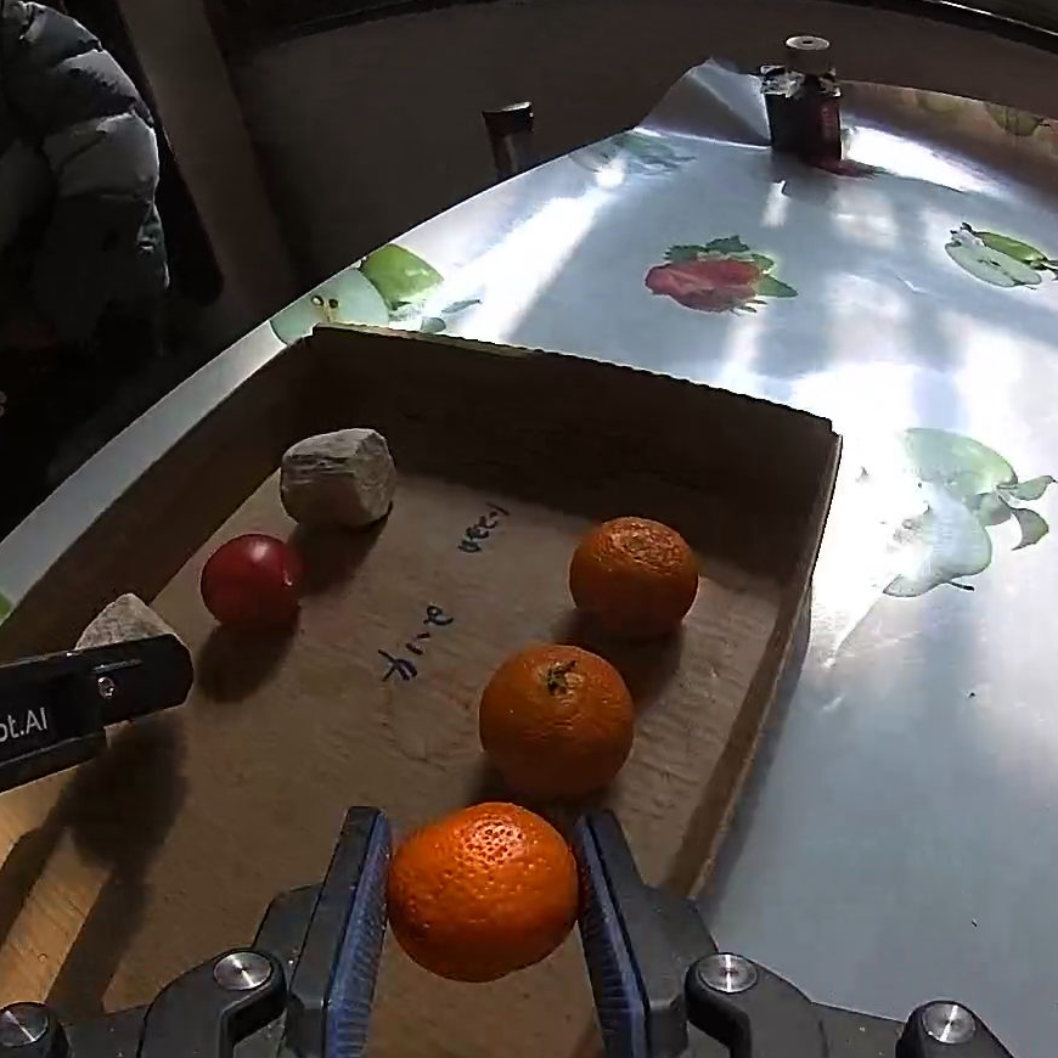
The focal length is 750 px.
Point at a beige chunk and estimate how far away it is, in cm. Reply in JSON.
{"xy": [339, 477], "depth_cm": 22.1}
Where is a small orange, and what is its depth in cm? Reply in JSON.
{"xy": [482, 889], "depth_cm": 9.9}
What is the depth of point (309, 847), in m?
0.18
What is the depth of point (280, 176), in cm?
167.9
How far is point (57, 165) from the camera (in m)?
0.66
